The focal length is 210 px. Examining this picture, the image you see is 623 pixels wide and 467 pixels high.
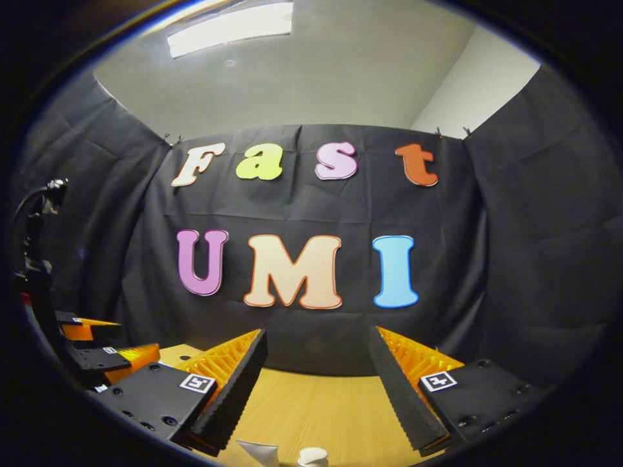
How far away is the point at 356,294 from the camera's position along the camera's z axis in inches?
28.79

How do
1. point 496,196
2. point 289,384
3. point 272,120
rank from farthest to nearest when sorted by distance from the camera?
point 272,120, point 496,196, point 289,384

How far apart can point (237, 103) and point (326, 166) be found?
2.246m

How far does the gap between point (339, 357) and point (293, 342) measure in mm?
195

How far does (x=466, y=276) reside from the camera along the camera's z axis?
70.5 cm

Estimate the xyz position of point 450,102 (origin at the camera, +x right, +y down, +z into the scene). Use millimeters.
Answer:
(1310, -1458, 1255)

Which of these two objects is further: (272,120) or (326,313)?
(272,120)

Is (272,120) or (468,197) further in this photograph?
(272,120)

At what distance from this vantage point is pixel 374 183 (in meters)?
0.897

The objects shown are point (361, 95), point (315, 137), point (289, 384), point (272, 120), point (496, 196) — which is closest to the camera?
point (289, 384)

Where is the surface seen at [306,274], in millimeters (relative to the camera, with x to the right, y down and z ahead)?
(-19, 178, 778)

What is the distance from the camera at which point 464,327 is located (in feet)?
2.128

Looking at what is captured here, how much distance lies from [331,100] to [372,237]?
2.238 meters

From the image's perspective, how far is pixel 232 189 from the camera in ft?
3.104

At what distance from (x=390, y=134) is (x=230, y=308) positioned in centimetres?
127.2

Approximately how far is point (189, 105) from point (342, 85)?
2103 mm

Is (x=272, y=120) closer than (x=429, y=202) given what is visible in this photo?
No

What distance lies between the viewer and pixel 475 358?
1.866 feet

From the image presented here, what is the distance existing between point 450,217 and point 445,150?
483mm

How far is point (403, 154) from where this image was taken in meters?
0.931

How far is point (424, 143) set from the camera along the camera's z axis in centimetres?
94.1

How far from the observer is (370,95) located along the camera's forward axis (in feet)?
6.081

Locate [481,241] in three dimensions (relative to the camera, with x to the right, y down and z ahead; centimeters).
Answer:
(79.1, 3.7, 72.5)
